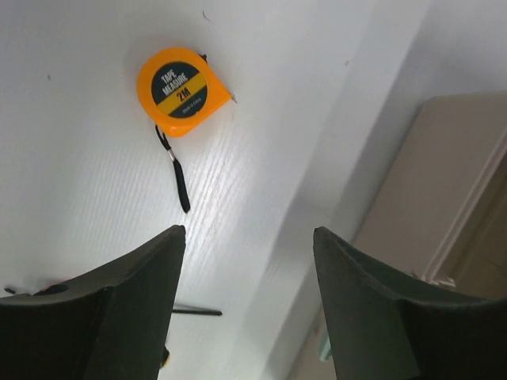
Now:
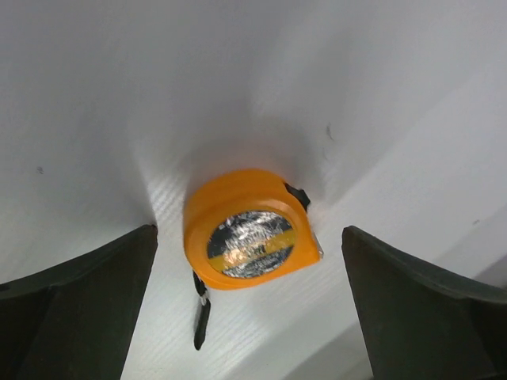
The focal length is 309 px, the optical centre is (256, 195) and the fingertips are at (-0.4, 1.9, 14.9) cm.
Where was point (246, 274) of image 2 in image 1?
[185, 114]
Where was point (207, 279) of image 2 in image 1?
[164, 127]
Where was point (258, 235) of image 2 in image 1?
[180, 81]
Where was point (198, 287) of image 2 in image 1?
[163, 143]
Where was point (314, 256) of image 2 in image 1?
[227, 96]
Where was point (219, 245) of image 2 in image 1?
[159, 93]
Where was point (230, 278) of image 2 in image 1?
[176, 119]
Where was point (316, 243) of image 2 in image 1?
[225, 87]
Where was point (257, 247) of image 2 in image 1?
[184, 90]
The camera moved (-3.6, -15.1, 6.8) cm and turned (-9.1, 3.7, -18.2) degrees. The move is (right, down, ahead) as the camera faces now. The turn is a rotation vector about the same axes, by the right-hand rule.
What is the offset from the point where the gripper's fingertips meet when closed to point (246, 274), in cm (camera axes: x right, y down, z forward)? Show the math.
Match in image 1: (185, 114)
Lens distortion: small
Corrected for the turn = (185, 114) rotated by (9.1, -3.7, 18.2) degrees = (198, 34)
Parallax in y = 34 - 274 = -240 px
Pixels from centre = 34 - 195 = -161 px
Depth = (focal length · move down - pixels from centre · move ahead) / parallax = (309 · (-15.1) - (-161) · 6.8) / (-240) = (-4665.9 - (-1094.8)) / (-240) = -3571.1 / (-240) = 14.9 cm
Right of the camera = (x - centre x) · depth / focal length = (246 - 256) · 14.9 / 309 = -0.5 cm
Down from the camera = (y - centre y) · depth / focal length = (274 - 195) · 14.9 / 309 = 3.8 cm
Offset = (right, down, depth) - fingertips = (-0.5, 3.8, 14.9) - (-0.4, 1.9, 14.9) = (-0.1, 1.9, 0.0) cm
Between the fingers? maybe
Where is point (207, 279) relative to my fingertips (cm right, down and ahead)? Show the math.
Match in image 1: (164, 127)
Lens distortion: small
Corrected for the turn = (164, 127) rotated by (9.1, -3.7, 18.2) degrees = (172, 41)
Parallax in y = 41 - 279 = -238 px
Pixels from centre = 41 - 195 = -154 px
Depth = (focal length · move down - pixels from centre · move ahead) / parallax = (309 · (-15.1) - (-154) · 6.8) / (-238) = (-4665.9 - (-1047.2)) / (-238) = -3618.7 / (-238) = 15.2 cm
Right of the camera = (x - centre x) · depth / focal length = (207 - 256) · 15.2 / 309 = -2.4 cm
Down from the camera = (y - centre y) · depth / focal length = (279 - 195) · 15.2 / 309 = 4.1 cm
Offset = (right, down, depth) - fingertips = (-2.4, 4.1, 15.2) - (-0.4, 1.9, 14.9) = (-2.0, 2.2, 0.3) cm
Between the fingers? maybe
